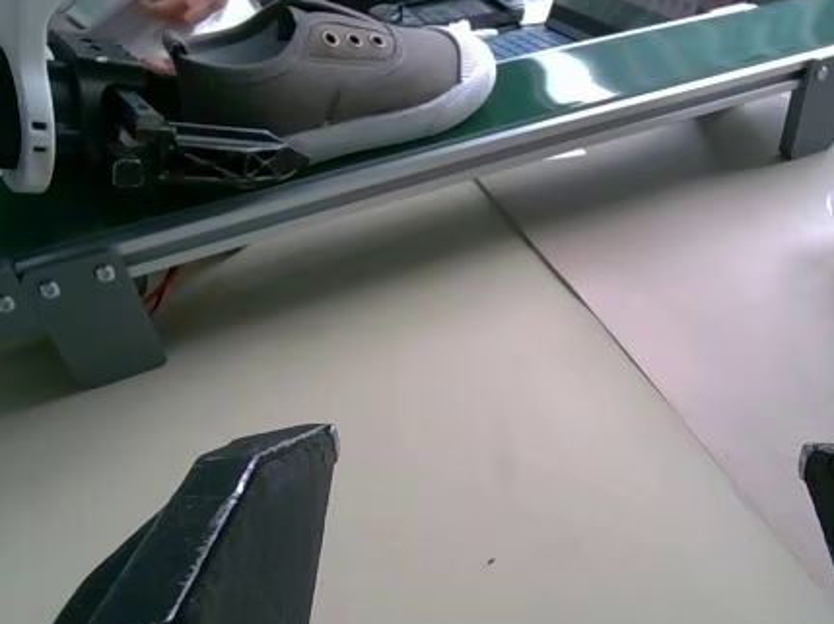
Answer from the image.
What's the grey sneaker's width, in inches? 2.7
distance from camera to the grey sneaker, in inches? 13.7
Tell me the actual length of the grey sneaker. In inches, please. 5.7
